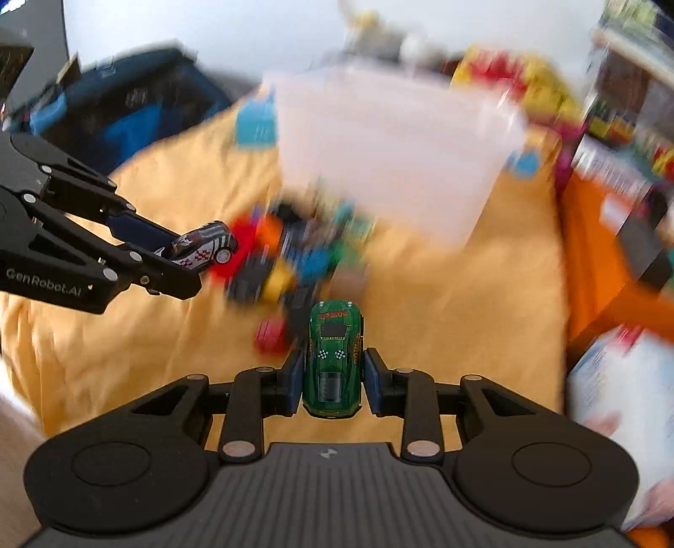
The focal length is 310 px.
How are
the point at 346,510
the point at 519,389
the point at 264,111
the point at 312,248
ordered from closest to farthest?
the point at 346,510
the point at 519,389
the point at 312,248
the point at 264,111

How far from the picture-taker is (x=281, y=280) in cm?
25.9

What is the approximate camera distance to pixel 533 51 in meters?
0.462

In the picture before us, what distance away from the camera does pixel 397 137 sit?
0.261 m

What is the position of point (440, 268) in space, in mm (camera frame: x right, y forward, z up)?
(103, 293, 13)

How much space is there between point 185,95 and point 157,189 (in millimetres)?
786

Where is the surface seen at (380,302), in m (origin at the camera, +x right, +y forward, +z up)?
(0.039, 0.265, -0.017)

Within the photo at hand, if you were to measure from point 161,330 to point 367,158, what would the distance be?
0.249 m

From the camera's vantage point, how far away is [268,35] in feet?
2.460

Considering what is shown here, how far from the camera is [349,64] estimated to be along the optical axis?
1.213 feet

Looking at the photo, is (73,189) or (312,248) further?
(312,248)

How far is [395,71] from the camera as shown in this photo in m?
0.349

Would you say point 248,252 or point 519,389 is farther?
point 248,252

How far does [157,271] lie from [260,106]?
0.403 metres

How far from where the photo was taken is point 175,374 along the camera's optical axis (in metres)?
0.205

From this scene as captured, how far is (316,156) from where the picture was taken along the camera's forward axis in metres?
0.325

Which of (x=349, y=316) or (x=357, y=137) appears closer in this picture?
(x=349, y=316)

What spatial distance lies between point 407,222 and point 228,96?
2.493 ft

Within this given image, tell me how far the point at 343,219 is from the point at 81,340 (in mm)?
279

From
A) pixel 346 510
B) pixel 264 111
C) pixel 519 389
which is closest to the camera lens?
pixel 346 510

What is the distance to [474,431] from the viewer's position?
6.6 centimetres

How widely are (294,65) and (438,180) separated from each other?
0.817m

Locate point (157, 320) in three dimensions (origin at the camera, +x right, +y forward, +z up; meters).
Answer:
(-0.150, 0.236, -0.032)
